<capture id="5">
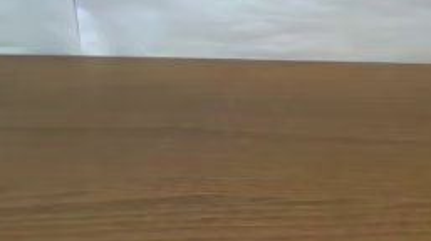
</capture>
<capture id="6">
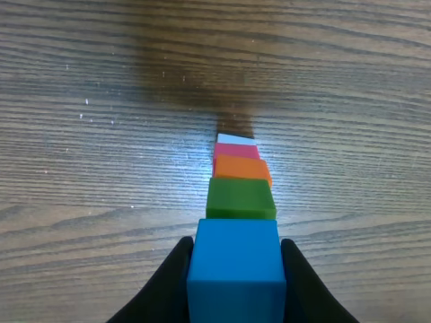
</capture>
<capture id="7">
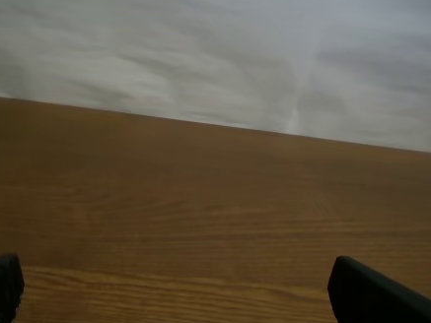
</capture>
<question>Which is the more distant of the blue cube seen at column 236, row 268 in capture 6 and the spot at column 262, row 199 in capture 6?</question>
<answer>The spot at column 262, row 199 in capture 6.</answer>
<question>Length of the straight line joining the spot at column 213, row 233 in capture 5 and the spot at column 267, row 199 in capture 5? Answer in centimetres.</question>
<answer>About 5.5 cm.</answer>
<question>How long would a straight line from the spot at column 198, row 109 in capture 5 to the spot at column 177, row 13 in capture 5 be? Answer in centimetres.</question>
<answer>About 14.5 cm.</answer>
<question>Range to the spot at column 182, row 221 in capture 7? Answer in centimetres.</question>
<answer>About 38.1 cm.</answer>
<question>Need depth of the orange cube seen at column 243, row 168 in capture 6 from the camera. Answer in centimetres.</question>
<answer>About 14.3 cm.</answer>
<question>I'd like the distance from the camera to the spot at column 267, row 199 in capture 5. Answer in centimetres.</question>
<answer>About 41.0 cm.</answer>
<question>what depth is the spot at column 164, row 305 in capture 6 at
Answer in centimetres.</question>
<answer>About 6.7 cm.</answer>
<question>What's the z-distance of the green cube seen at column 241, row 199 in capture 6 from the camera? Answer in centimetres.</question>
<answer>About 11.6 cm.</answer>
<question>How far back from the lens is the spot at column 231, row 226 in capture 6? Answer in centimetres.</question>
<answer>About 9.3 cm.</answer>
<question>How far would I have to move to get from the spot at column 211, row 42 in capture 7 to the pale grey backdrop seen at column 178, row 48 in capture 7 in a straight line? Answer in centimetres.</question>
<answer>About 6.0 cm.</answer>
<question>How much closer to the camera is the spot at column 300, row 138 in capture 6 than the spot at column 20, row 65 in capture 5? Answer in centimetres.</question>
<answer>44.2 cm.</answer>
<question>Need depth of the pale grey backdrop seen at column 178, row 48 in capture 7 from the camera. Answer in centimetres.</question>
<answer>About 57.5 cm.</answer>
